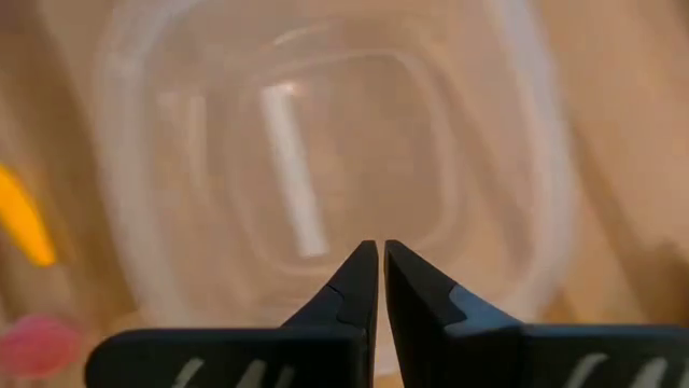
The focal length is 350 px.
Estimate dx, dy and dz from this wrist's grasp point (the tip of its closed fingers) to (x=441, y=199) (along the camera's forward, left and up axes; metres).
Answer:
(0.077, -0.039, 0.016)

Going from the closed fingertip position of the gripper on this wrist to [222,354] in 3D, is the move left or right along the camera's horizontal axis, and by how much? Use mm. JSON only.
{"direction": "left", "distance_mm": 23}

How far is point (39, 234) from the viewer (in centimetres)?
18.5

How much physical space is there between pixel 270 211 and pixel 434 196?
0.287 feet

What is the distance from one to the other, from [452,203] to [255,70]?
0.132m

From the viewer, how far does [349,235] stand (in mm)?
181

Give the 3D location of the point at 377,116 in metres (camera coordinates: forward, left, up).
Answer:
(0.191, -0.016, 0.043)

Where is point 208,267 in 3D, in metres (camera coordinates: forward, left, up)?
(0.185, 0.075, -0.038)

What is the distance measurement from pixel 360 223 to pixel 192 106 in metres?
0.114

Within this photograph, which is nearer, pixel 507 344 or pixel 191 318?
pixel 507 344

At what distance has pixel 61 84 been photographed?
0.195 metres

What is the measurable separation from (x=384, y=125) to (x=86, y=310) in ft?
0.639

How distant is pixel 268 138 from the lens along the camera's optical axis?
187 mm

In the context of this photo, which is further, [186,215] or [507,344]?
[186,215]

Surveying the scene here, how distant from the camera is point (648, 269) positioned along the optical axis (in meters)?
0.177

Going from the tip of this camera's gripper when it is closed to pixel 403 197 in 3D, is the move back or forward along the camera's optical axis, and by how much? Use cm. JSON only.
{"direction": "forward", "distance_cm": 7.7}

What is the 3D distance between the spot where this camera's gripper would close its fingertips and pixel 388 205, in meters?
0.078

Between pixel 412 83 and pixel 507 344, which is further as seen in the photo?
pixel 412 83

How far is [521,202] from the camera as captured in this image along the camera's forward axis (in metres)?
0.184

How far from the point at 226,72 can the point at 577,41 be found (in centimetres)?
19.0

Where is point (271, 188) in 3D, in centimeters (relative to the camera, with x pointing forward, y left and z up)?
(18.5, 4.1, 0.4)

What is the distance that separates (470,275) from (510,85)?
0.103 metres

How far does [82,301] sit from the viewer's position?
193 mm

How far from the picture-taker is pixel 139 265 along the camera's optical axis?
189mm

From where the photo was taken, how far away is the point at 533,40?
18.3cm
